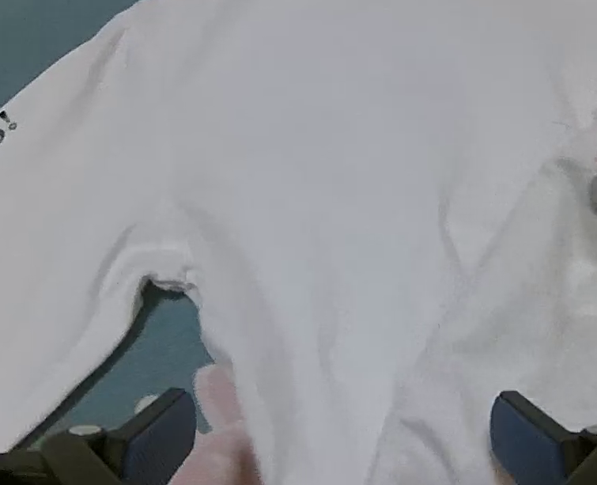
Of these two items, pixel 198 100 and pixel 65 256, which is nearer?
pixel 65 256

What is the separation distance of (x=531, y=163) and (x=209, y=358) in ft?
0.539

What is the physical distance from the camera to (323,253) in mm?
237

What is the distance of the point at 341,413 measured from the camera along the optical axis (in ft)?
0.682

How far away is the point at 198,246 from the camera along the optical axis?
0.240 meters

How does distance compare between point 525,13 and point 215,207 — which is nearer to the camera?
point 215,207

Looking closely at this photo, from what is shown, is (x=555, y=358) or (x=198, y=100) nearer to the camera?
(x=555, y=358)

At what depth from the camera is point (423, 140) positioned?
26.0 centimetres

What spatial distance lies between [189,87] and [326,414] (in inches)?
6.57

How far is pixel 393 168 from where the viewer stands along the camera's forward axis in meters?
0.253

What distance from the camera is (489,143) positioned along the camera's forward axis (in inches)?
10.16

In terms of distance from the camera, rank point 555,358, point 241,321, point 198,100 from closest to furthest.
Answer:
point 555,358, point 241,321, point 198,100

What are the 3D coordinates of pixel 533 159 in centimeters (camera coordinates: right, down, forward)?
(10.7, -3.9, 25.4)

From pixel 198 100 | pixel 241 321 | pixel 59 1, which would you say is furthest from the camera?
pixel 59 1

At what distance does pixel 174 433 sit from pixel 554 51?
0.273m

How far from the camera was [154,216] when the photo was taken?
246mm

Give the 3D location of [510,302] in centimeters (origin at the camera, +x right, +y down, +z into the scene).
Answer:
(7.5, 2.1, 20.0)

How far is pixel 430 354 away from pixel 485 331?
0.071ft

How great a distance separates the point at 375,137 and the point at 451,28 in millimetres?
86

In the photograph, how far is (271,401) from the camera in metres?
0.211

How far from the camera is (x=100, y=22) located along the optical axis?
12.04 inches

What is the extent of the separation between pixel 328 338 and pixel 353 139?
9.2 centimetres

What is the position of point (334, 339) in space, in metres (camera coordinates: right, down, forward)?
(0.014, 0.036, 0.221)
